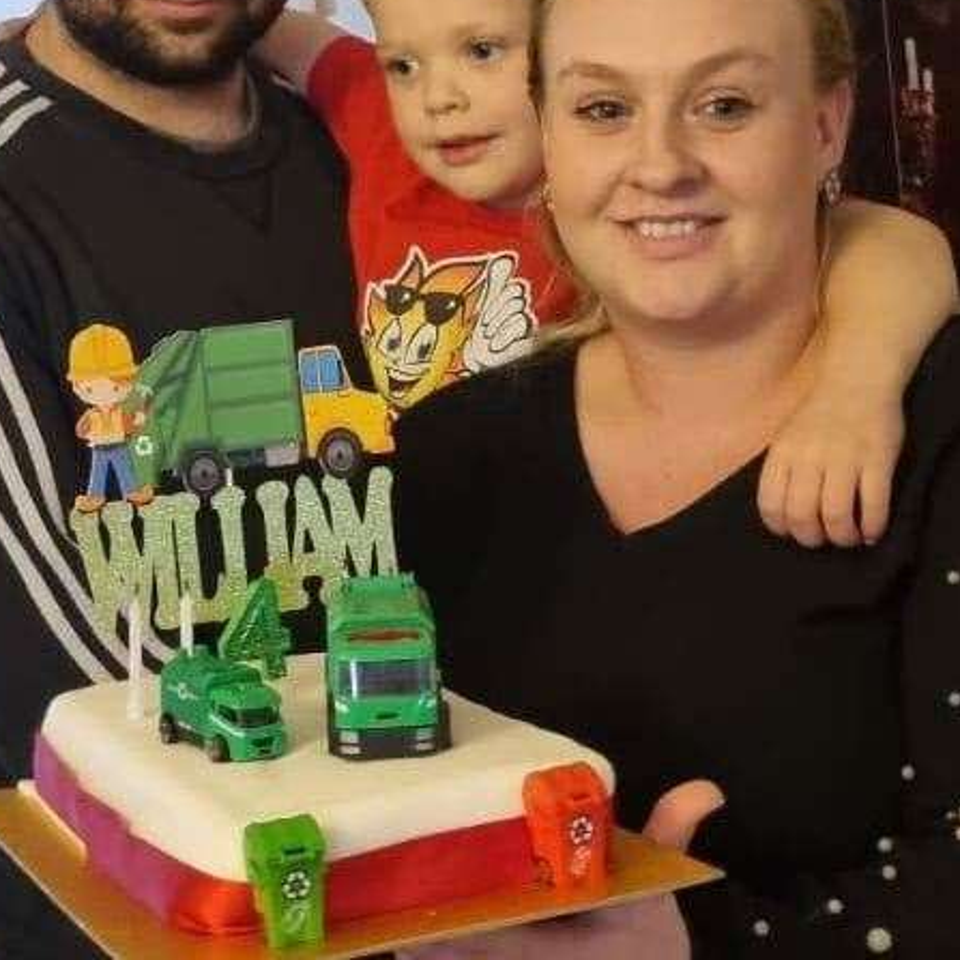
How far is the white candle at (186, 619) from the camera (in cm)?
93.1
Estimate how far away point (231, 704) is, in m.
0.878
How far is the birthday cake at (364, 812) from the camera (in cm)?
82.8
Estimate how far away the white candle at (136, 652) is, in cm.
96.1
